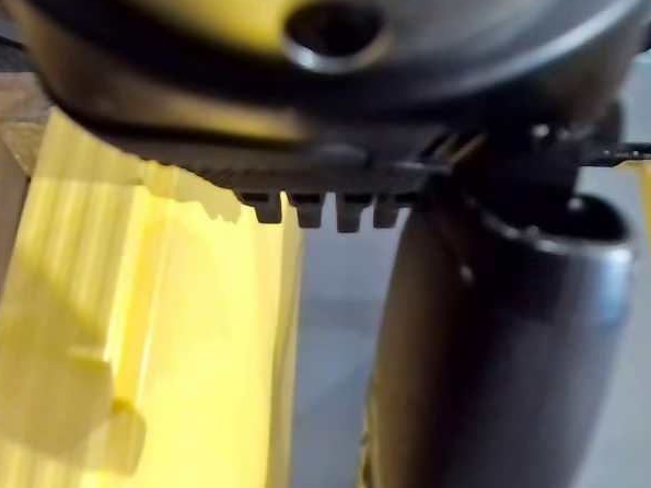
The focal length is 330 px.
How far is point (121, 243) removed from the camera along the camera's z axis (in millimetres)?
111

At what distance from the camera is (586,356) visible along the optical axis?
4.6cm

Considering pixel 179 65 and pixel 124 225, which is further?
pixel 124 225

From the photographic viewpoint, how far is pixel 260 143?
0.162 ft

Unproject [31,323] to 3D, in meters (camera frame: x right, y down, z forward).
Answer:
(-0.097, 0.026, 0.108)

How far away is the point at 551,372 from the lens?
1.85 inches

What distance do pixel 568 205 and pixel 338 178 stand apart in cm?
3.9

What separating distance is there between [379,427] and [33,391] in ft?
0.367

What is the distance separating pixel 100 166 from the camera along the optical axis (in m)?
0.114

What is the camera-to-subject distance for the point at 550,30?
0.040m

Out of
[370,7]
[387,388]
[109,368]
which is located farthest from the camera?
[109,368]

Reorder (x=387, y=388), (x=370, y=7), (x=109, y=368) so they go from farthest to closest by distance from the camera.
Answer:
(x=109, y=368)
(x=387, y=388)
(x=370, y=7)

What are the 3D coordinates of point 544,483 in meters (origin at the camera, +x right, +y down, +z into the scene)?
(0.037, 0.041, 0.052)

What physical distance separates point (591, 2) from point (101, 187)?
13.2 cm

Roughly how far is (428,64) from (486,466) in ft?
0.210

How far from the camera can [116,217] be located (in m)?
0.112

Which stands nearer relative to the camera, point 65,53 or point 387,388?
point 65,53

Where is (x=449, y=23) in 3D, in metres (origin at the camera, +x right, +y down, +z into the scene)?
(0.015, -0.027, 0.040)

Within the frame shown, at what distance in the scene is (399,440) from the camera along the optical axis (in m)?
0.066

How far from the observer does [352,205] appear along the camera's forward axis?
10.9cm

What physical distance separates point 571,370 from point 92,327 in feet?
0.423

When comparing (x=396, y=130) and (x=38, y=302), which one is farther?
(x=38, y=302)

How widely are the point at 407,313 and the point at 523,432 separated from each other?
2.6cm
